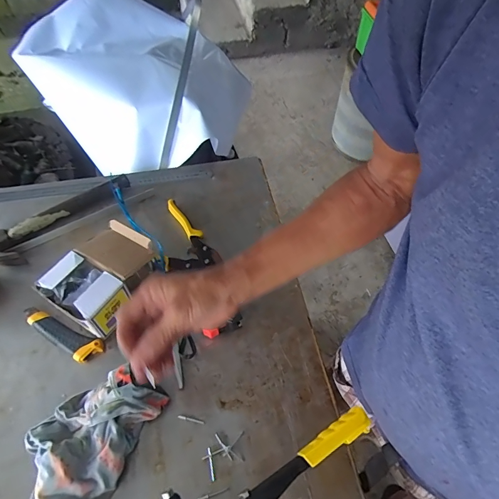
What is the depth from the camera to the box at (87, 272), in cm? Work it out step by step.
Edge pixels: (131, 228), (68, 317)
Physical size across the line of sight ≈ 18.0 cm
Size in pixels = sqrt((131 - 68)^2 + (317 - 228)^2) = 109 px
Focal length ≈ 360 px
Depth = focal length * physical size / size in pixels = 360 * 18.0 / 109 = 59.4 cm
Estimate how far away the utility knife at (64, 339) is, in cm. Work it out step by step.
Edge pixels: (24, 312), (104, 351)
Physical size across the line of sight ≈ 14.2 cm
Size in pixels = sqrt((104 - 24)^2 + (351 - 312)^2) = 89 px
Depth = focal length * physical size / size in pixels = 360 * 14.2 / 89 = 57.4 cm
